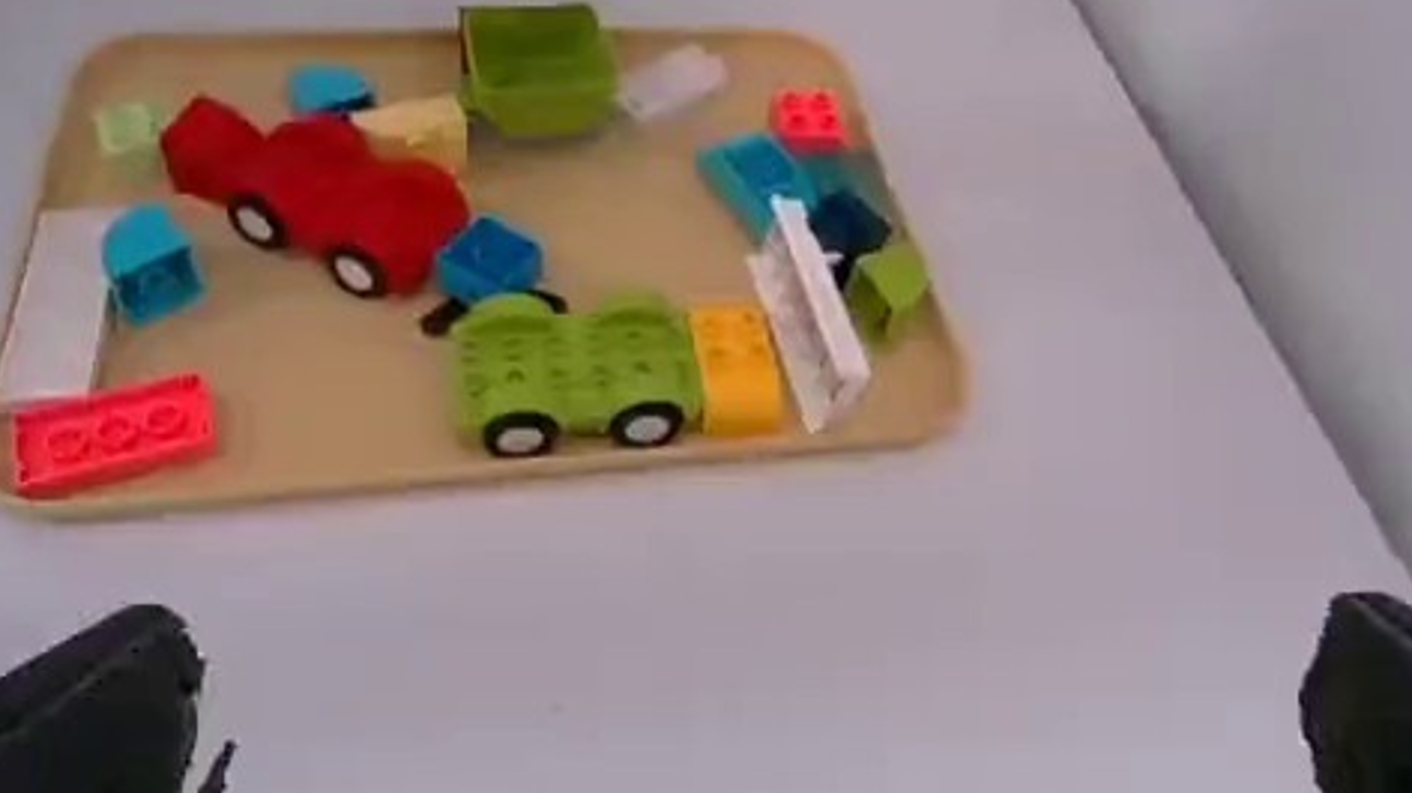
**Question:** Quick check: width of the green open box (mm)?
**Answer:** Approximately 69 millimeters.

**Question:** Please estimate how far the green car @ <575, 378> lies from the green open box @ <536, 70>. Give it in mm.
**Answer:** Approximately 172 millimeters.

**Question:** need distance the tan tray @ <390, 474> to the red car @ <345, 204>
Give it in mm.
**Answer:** Approximately 118 millimeters.

